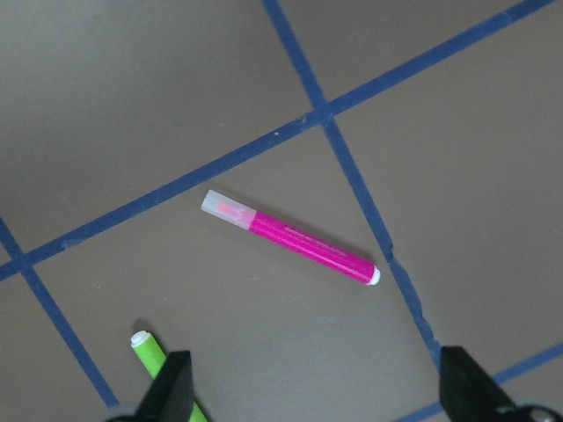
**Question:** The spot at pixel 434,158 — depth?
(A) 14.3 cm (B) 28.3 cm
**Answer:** B

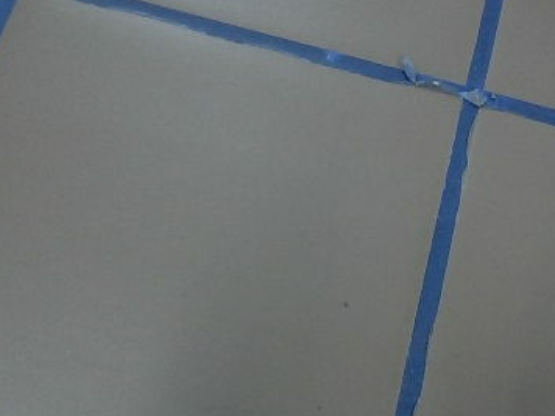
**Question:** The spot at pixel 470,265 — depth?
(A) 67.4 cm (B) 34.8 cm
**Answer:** B

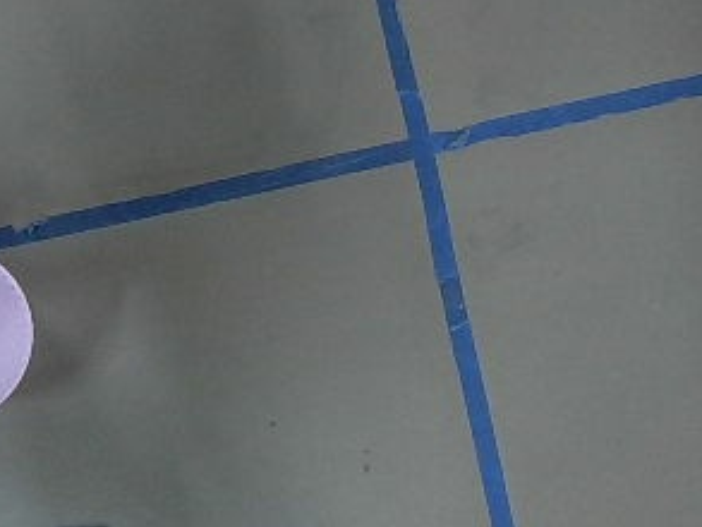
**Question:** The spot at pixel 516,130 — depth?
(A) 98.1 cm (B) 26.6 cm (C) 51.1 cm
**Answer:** C

